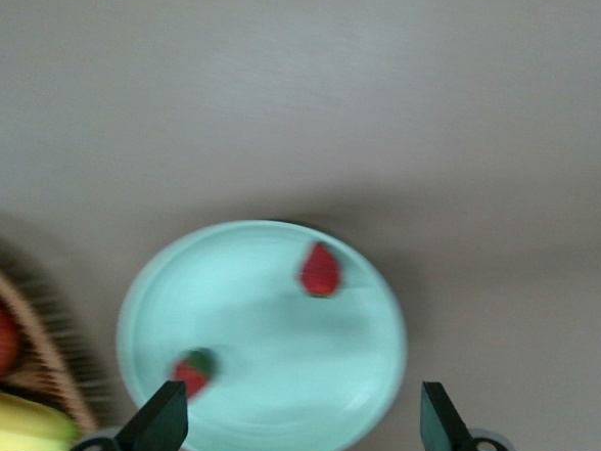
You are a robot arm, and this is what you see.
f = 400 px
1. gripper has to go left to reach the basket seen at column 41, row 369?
yes
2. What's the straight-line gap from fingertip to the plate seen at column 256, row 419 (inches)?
7.0 in from the fingertips.
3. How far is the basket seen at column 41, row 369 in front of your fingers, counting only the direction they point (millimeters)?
Around 123 mm forward.
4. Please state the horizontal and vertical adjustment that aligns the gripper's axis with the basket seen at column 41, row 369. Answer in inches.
The gripper should go 8.0 in left and 1.7 in down.
